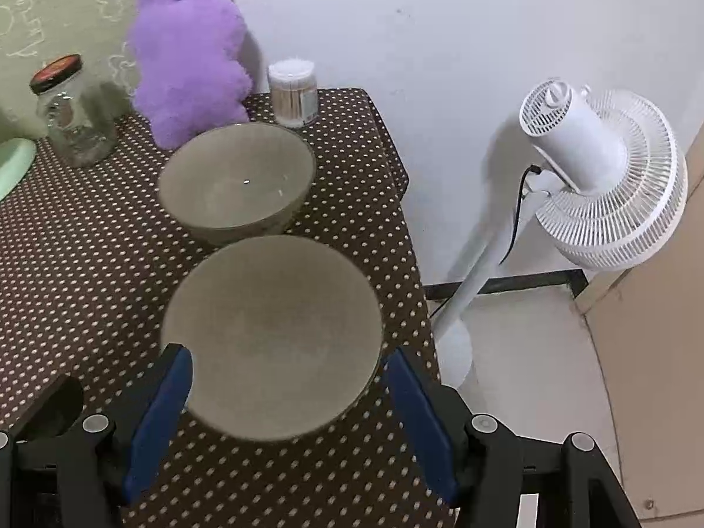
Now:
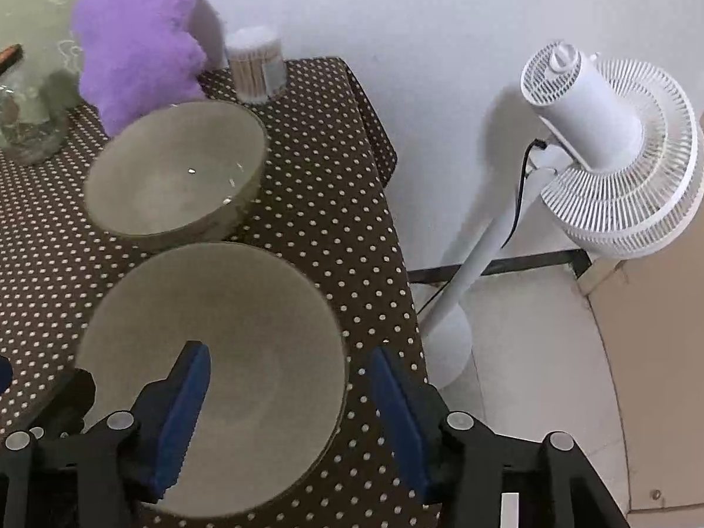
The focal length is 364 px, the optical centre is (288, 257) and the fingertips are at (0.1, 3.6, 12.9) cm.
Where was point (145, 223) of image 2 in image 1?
[215, 220]
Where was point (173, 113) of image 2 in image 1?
[232, 131]
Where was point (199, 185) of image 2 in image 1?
[253, 193]
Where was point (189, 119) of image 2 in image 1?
[246, 137]
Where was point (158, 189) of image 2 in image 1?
[219, 194]
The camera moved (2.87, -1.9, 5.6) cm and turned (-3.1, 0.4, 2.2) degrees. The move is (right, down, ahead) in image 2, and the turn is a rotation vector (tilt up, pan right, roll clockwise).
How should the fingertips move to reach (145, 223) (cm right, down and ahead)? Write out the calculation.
In image 1: (215, 220)
Lens distortion: too large to triangulate
Estimated depth ~ 23.7 cm
Right of the camera ~ -9.9 cm
Down from the camera ~ -2.3 cm
From the fingertips = (right, down, depth) - fingertips = (-9.9, -2.3, 23.7) - (0.1, 3.6, 12.9) = (-10.0, -5.9, 10.8) cm
Is that point where the fingertips would close? no
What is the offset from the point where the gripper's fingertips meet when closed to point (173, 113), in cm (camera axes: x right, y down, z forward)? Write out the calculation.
In image 1: (232, 131)
Lens distortion: too large to triangulate
Estimated depth ~ 24.8 cm
Right of the camera ~ -8.6 cm
Down from the camera ~ -10.8 cm
From the fingertips = (right, down, depth) - fingertips = (-8.6, -10.8, 24.8) - (0.1, 3.6, 12.9) = (-8.7, -14.4, 11.9) cm
Is that point where the fingertips would close? no
